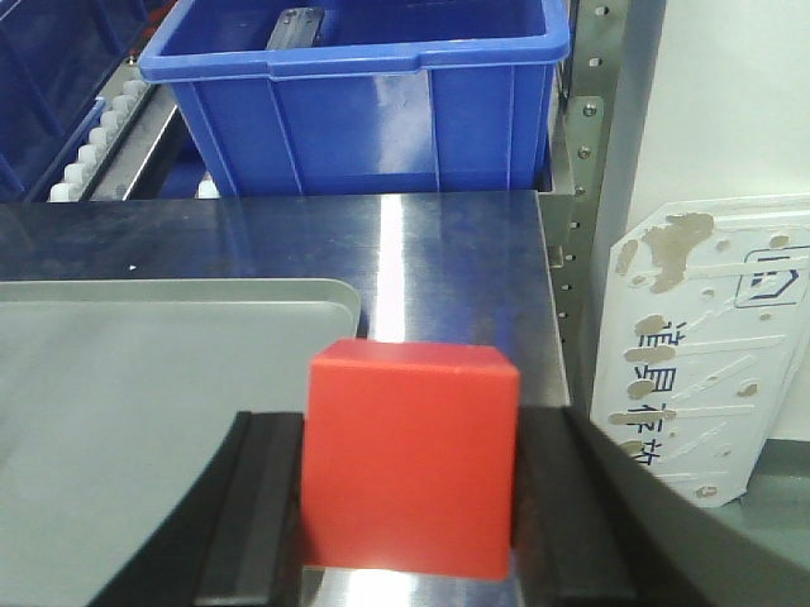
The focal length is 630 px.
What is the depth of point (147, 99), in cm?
78.7
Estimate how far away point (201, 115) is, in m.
0.557
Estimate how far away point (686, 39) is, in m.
0.696
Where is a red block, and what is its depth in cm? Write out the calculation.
Location: (409, 435)
Edges: (402, 569), (415, 343)
Apparent size = √((415 − 402)² + (569 − 343)²) = 226 px
Physical size ≈ 3.6 cm
Depth = focal length × physical size / apparent size = 630 × 3.6 / 226 = 10.0 cm
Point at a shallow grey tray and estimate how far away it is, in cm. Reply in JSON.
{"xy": [128, 376], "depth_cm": 42.9}
